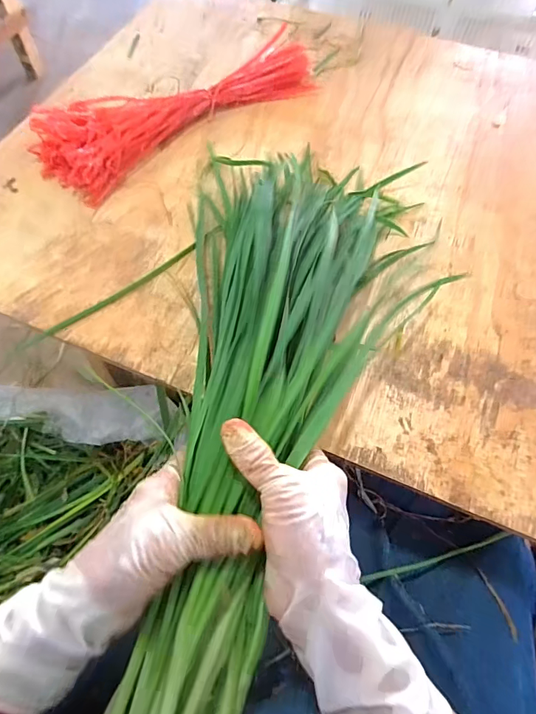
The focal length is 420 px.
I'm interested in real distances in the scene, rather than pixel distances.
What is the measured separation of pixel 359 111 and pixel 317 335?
13.73 inches

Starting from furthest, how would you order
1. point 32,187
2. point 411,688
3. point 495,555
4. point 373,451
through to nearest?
point 32,187
point 495,555
point 373,451
point 411,688

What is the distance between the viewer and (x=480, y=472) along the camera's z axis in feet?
1.07

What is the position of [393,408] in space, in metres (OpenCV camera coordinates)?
(0.103, 0.042, 0.348)

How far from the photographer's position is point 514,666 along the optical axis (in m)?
0.36

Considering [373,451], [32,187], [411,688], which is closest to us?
[411,688]

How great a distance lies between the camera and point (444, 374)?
36.1 centimetres

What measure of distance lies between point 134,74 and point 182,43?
8.6 centimetres

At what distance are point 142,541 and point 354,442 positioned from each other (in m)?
0.18

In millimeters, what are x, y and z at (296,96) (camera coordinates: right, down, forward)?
(35, -325, 512)

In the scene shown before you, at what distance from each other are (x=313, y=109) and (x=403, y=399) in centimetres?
37.4

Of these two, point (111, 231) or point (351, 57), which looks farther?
point (351, 57)

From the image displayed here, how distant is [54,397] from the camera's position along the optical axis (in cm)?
45.6

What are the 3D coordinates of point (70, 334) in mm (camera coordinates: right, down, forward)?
(-177, -20, 371)

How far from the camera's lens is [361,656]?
0.21m

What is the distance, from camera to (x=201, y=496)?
0.869 ft

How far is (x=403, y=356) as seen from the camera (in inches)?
14.48

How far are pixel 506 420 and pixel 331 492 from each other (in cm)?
18.7

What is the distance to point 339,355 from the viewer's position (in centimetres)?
30.6

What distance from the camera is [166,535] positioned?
0.23 m

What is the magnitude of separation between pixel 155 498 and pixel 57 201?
34.8 centimetres

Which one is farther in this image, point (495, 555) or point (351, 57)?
point (351, 57)

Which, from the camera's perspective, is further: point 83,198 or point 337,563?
point 83,198
